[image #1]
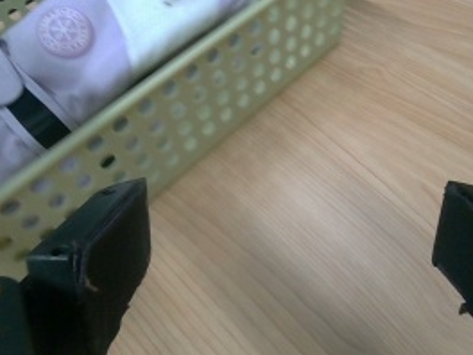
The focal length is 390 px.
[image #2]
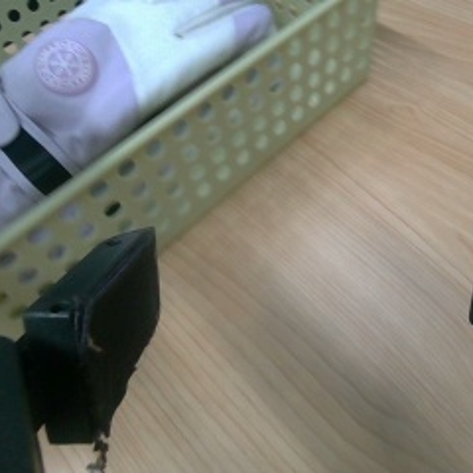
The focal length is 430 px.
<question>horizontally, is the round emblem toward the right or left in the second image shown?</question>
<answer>left</answer>
